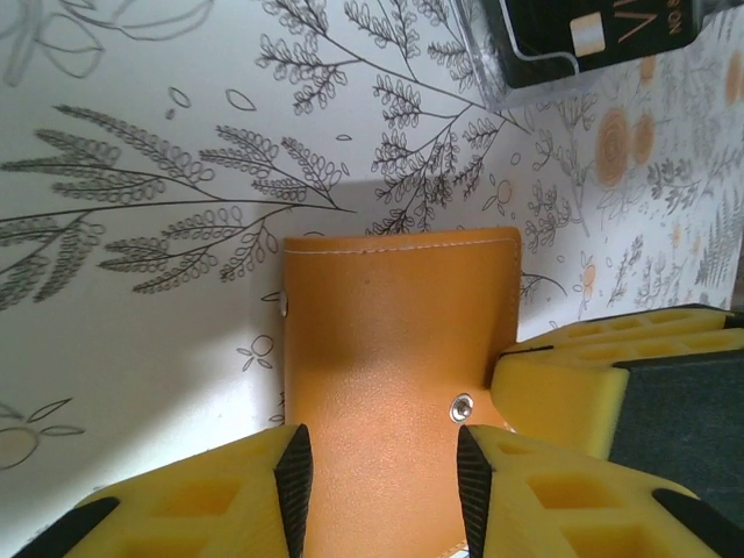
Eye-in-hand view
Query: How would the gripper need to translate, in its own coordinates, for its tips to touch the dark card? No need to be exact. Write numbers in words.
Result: Right: six centimetres, then up: eight centimetres, then forward: eight centimetres
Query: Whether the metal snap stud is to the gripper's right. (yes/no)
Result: Yes
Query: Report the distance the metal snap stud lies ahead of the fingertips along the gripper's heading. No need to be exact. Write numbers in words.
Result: Three centimetres
